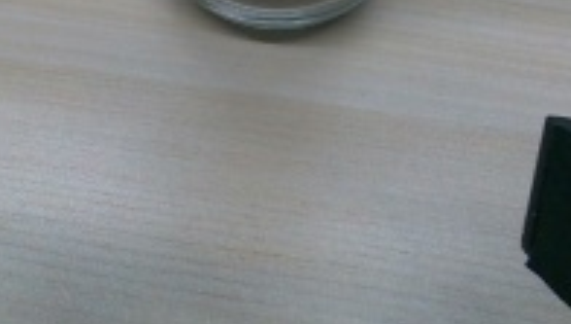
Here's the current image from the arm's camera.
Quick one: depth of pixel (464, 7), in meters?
It's 0.222 m away.
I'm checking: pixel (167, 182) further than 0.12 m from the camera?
Yes
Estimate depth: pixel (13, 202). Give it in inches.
That's 6.6 in.
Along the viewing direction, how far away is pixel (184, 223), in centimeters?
The depth is 17.0 cm.
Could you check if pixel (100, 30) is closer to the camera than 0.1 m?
No
